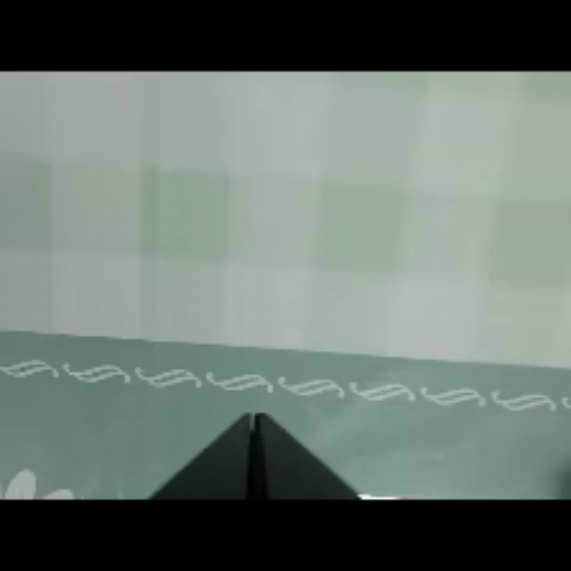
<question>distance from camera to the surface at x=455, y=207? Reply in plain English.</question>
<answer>The depth is 27.0 cm.</answer>
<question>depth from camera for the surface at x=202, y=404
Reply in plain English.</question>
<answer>Somewhere near 30.5 cm.</answer>
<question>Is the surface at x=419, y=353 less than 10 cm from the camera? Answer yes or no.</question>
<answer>No.</answer>
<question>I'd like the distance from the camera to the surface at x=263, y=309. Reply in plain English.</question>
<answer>Around 28.7 cm.</answer>
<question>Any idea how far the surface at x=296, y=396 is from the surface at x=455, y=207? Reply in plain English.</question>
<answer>Close to 12.1 cm.</answer>
